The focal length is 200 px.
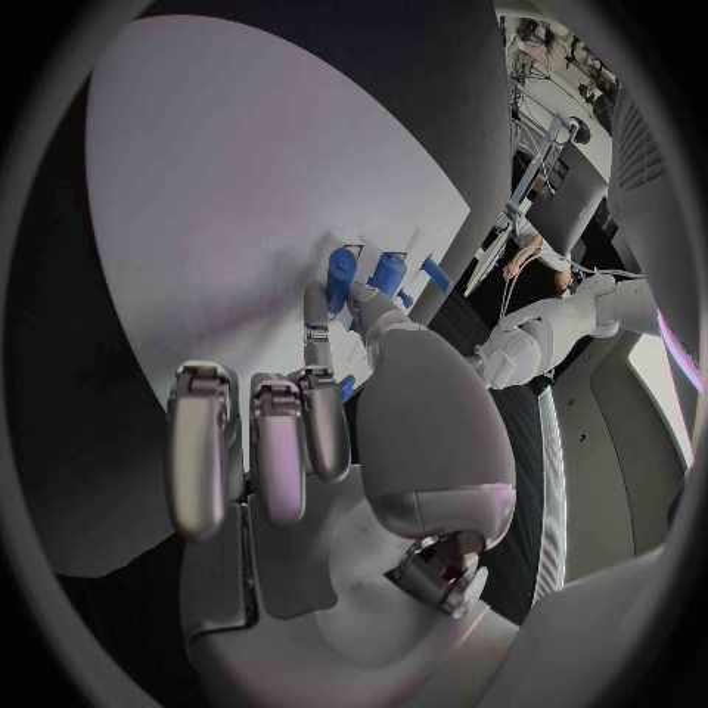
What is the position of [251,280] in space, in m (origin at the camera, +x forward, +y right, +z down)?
(0.096, -0.051, -0.030)

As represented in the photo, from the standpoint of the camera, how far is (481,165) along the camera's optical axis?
0.193m

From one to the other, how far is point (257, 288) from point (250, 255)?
0.060 feet

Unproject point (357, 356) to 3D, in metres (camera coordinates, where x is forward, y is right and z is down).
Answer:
(0.309, 0.014, 0.005)

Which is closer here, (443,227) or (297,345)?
(297,345)

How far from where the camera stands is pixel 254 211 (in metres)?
0.074

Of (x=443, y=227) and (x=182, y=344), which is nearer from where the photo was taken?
(x=182, y=344)

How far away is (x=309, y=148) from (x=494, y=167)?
35.0cm

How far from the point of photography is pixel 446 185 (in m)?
0.164

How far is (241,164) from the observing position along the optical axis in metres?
0.057

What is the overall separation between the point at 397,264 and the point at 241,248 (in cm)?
11.0

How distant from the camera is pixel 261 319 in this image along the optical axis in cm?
12.0

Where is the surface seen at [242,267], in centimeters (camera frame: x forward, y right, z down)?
(8.7, -5.2, -3.3)

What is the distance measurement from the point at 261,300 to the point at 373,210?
89 millimetres

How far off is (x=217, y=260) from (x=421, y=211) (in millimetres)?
175

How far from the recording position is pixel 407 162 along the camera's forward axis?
0.372 feet

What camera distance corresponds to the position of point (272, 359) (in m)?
0.155

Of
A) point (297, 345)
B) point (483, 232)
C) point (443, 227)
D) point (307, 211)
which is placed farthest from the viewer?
point (483, 232)

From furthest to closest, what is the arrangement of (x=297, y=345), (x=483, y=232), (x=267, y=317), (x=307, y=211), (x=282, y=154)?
(x=483, y=232), (x=297, y=345), (x=267, y=317), (x=307, y=211), (x=282, y=154)

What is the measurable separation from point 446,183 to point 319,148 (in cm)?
15.7

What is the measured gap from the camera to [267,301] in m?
0.114

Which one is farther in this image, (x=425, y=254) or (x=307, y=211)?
(x=425, y=254)

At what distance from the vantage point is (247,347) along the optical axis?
12.4cm
